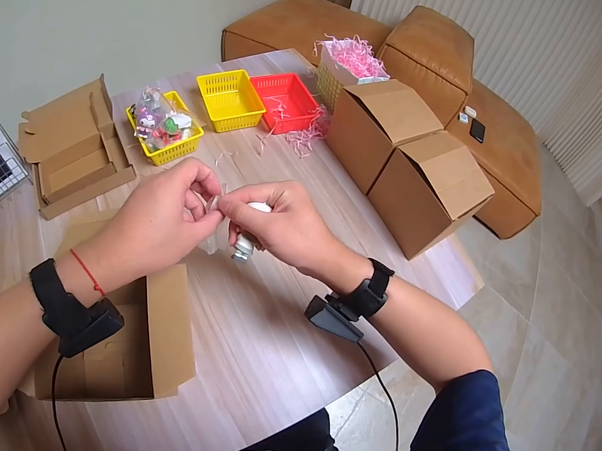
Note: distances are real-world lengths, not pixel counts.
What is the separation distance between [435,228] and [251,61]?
0.64 meters

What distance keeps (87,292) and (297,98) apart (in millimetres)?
645

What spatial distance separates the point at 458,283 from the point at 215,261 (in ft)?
1.54

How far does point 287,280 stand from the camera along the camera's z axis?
20.17 inches

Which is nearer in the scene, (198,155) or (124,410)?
(124,410)

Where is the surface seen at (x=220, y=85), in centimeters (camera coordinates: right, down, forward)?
(-17.2, -32.7, 67.1)

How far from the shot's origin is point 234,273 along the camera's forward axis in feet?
1.64

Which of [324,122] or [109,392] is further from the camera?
[324,122]

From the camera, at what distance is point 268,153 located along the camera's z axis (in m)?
0.63

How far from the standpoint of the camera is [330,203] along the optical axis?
599 millimetres

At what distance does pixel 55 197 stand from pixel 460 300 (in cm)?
79.5

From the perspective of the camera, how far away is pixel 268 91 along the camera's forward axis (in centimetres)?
71.2

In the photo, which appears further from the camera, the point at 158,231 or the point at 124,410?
the point at 124,410

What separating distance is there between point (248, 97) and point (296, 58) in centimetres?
24.9

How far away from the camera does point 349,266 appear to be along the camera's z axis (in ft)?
1.03

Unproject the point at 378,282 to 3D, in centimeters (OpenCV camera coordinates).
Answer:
(8.1, 5.7, 31.7)

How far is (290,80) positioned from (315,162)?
22.1 cm

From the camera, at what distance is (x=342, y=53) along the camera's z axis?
620 millimetres

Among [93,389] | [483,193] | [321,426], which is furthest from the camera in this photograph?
[321,426]

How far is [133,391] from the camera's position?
0.37 metres

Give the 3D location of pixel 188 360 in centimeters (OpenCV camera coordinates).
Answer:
(-10.9, 13.6, 28.4)

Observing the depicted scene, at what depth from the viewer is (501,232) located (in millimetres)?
1592

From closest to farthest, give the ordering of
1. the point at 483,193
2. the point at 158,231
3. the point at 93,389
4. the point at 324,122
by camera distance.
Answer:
the point at 158,231 → the point at 93,389 → the point at 483,193 → the point at 324,122
